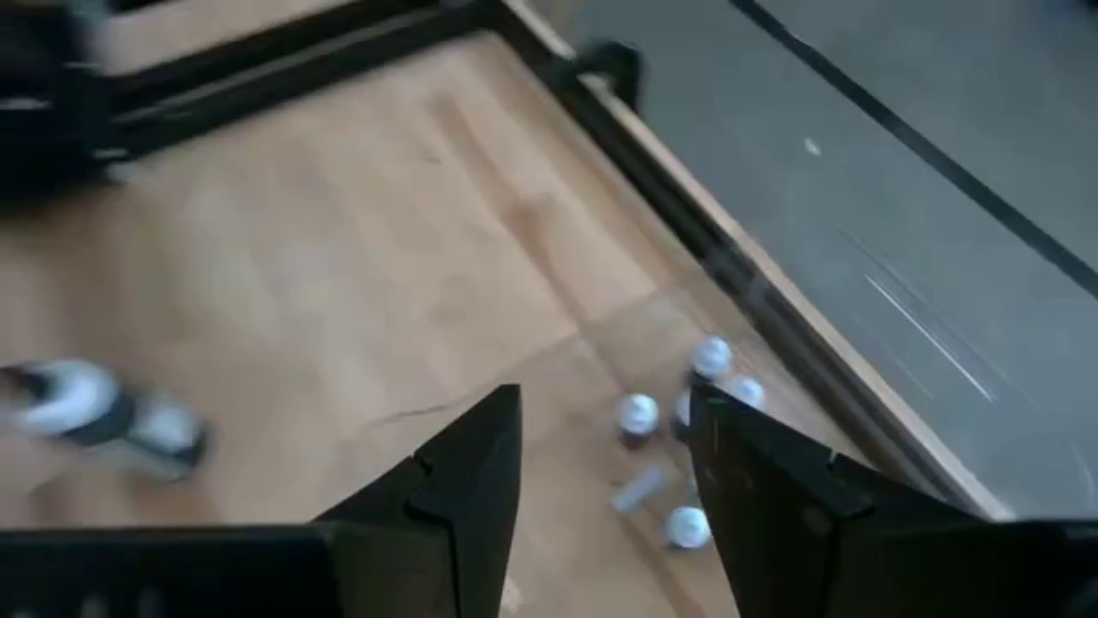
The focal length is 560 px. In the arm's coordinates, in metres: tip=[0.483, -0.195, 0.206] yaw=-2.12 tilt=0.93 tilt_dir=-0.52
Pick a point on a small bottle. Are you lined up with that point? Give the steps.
Small bottle: at (81, 411)
Spot straight below the gripper: (595, 562)
Error right in the picture ≈ -0.215 m
Error up in the picture ≈ 0.044 m
Picture right, in the arm's axes = (cos(yaw), sin(yaw)) = (cos(-2.12), sin(-2.12)) = (-0.522, -0.853)
Picture up, in the arm's axes = (-sin(yaw), cos(yaw)) = (0.853, -0.522)
Move = error right × picture right + error up × picture up = -0.215 × (-0.522, -0.853) + 0.044 × (0.853, -0.522) = (0.150, 0.160) m
Goal = tip + move = (0.483, -0.195) + (0.150, 0.160) = (0.633, -0.035) m
Distance to move = √(0.150² + 0.160²) = 0.219 m
Lined up (within 0.02 m)? 0.219 ≥ 0.02, so no
